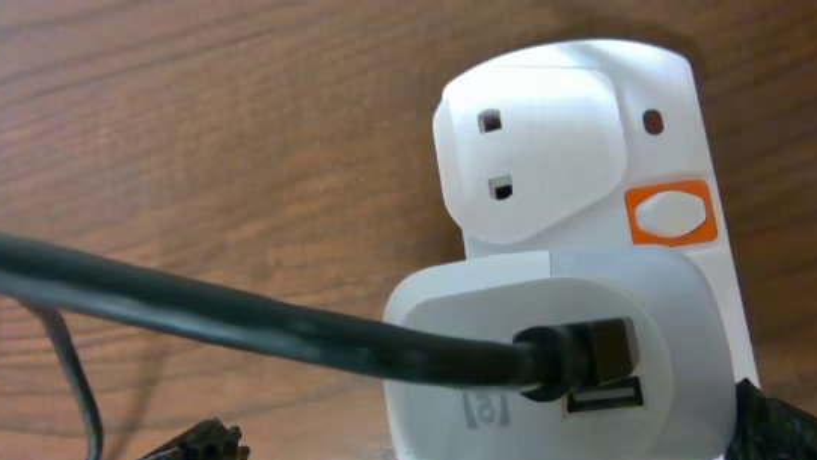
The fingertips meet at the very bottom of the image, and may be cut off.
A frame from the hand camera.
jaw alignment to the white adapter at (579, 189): 3.0cm right, 3.8cm up
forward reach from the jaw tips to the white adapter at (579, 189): 4.8cm
